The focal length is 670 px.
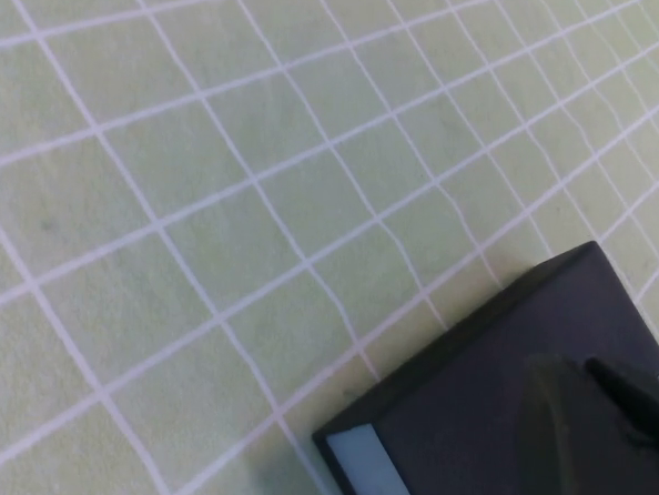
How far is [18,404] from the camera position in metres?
0.193

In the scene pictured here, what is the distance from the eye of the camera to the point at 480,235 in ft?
1.091

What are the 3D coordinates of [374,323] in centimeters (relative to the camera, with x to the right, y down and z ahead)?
(1.9, 3.1, 27.6)

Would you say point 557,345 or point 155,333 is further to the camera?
point 557,345

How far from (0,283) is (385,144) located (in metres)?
0.182

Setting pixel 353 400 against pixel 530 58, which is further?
pixel 530 58

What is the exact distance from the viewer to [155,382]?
216 mm

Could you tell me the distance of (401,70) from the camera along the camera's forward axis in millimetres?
347

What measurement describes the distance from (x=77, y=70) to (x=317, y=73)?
4.35 inches

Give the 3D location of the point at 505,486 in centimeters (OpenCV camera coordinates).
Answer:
(6.0, 8.2, 23.1)

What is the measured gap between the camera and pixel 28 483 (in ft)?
0.612

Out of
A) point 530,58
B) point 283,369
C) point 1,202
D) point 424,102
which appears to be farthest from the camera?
point 530,58

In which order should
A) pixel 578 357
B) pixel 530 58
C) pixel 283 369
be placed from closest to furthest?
pixel 283 369, pixel 578 357, pixel 530 58

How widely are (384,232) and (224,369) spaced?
103mm

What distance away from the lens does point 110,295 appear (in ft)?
0.720

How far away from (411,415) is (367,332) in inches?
2.21

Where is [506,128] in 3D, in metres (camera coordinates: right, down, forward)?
(0.099, -0.067, 0.379)

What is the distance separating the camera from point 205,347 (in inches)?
9.06

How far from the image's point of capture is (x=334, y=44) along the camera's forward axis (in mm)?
326

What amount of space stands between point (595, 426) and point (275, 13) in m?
0.264

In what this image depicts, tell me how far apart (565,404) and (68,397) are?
0.507ft

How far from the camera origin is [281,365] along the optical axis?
243mm

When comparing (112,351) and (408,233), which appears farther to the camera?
(408,233)
